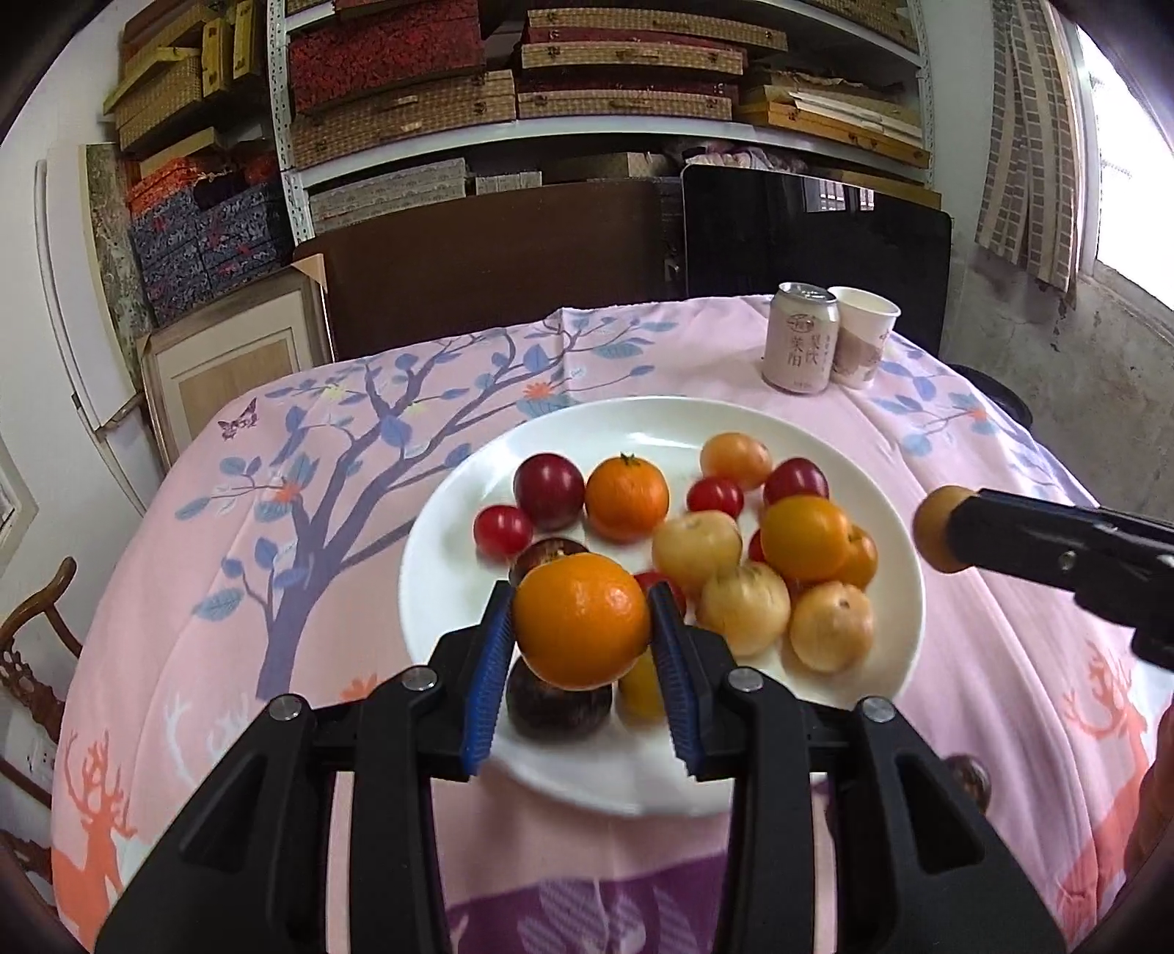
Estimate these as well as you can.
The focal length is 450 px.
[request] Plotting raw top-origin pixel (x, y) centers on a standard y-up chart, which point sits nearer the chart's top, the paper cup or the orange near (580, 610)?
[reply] The orange
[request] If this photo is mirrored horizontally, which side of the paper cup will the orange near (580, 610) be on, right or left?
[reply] Right
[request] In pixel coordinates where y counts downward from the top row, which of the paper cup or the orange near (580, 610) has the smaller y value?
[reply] The paper cup
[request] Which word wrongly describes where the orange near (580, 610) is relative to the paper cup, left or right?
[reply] Right
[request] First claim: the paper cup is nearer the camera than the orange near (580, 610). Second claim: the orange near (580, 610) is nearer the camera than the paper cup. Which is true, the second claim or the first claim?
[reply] The second claim
